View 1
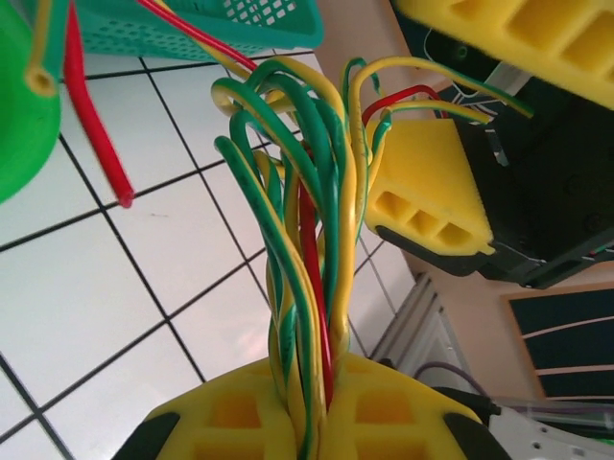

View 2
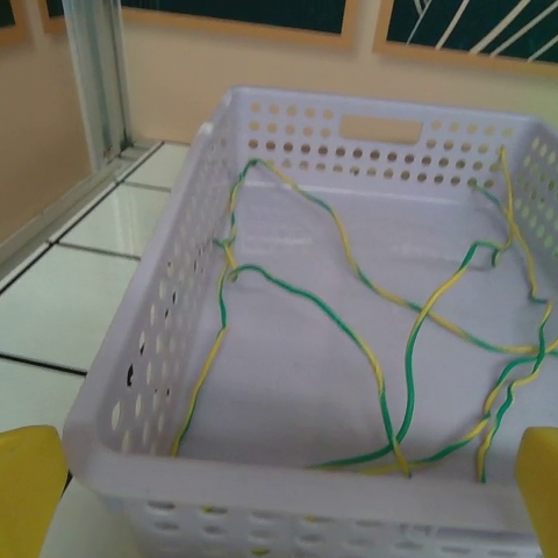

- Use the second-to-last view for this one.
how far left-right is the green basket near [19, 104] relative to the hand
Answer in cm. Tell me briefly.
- It's 14 cm left.
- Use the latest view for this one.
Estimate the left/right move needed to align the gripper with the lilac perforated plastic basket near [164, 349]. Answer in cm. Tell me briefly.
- Roughly 5 cm left.
